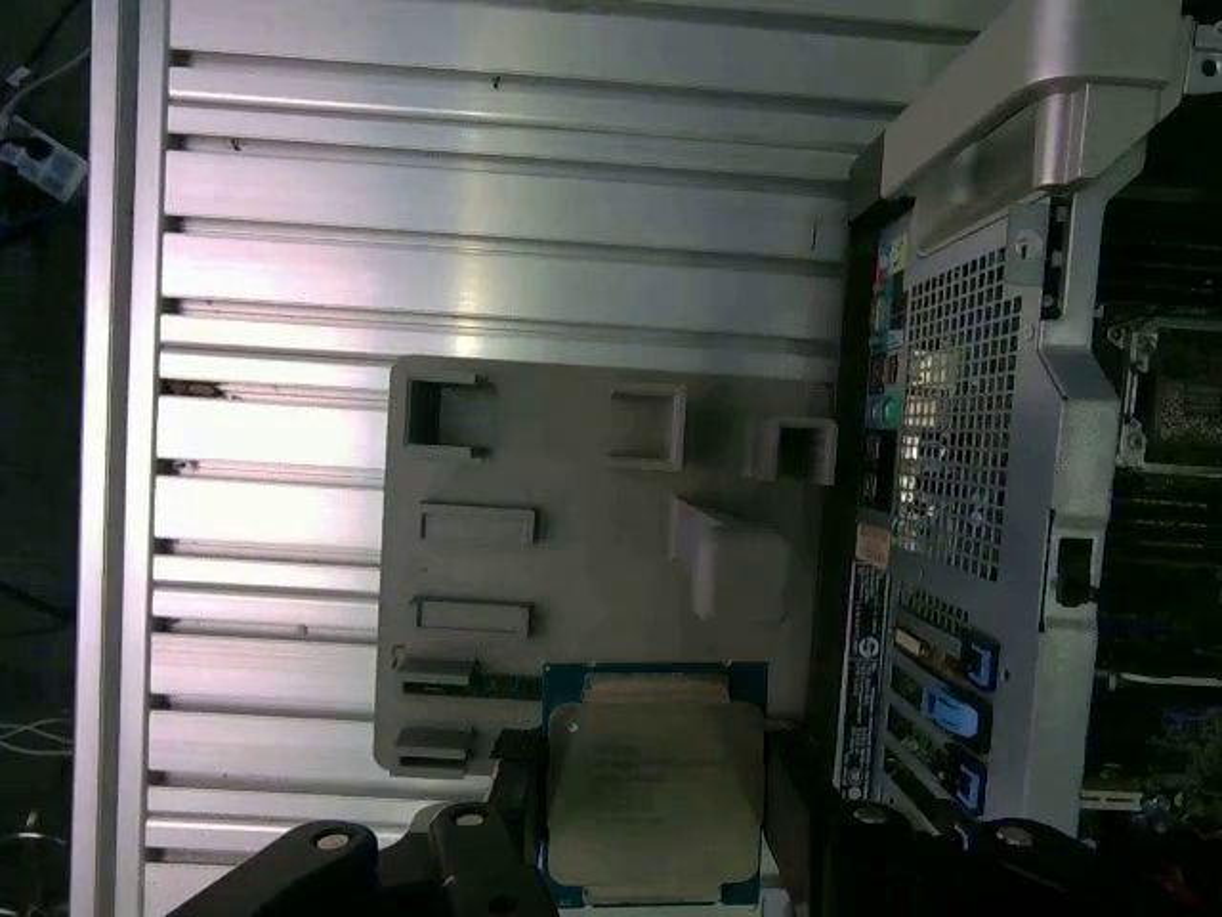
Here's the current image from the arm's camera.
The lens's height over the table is 37.7cm.
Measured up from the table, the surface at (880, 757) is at 2.4cm.
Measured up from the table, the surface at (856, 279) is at 1.8cm.
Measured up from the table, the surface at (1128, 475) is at 1.8cm.
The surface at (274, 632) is 0.0cm above the table.
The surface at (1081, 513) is 16.9cm above the table.
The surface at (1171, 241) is 1.9cm above the table.
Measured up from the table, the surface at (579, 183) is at 0.0cm.
